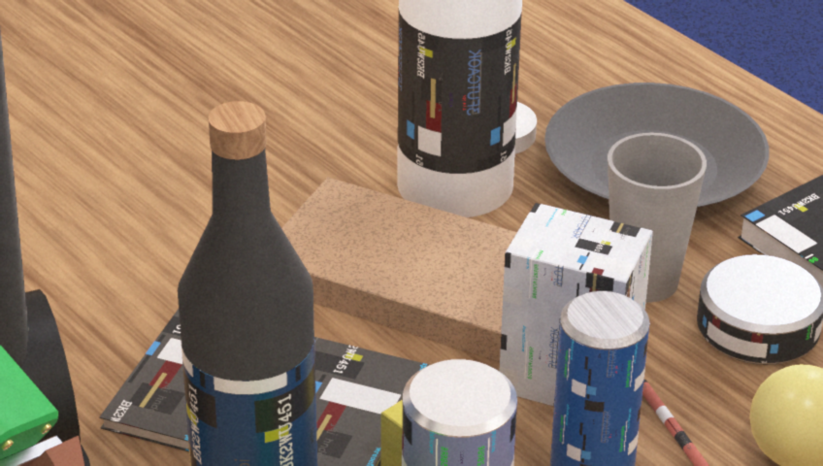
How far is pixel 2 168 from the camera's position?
3.426 ft

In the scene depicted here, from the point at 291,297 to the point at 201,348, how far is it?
5.9cm

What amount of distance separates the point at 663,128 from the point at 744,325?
28.0cm

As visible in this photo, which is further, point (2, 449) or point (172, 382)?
point (172, 382)

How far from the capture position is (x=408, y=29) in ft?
4.727

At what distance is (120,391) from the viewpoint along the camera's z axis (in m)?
1.339

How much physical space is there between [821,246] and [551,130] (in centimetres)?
23.3

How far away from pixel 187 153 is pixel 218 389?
464 mm

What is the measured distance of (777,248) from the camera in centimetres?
146.7

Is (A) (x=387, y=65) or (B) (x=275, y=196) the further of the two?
(A) (x=387, y=65)

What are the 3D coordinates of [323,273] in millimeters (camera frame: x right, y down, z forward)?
(-61, 28, 1417)

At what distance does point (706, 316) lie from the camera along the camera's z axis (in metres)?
1.388

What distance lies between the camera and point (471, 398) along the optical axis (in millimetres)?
1168

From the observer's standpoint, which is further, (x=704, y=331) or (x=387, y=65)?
(x=387, y=65)

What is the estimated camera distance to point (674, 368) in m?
1.379

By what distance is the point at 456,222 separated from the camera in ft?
4.810

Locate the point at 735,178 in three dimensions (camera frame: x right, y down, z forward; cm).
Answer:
(24.4, -4.1, 153.8)

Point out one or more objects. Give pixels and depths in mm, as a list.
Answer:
- plate (664,112): 1610 mm
- cup (657,203): 1374 mm
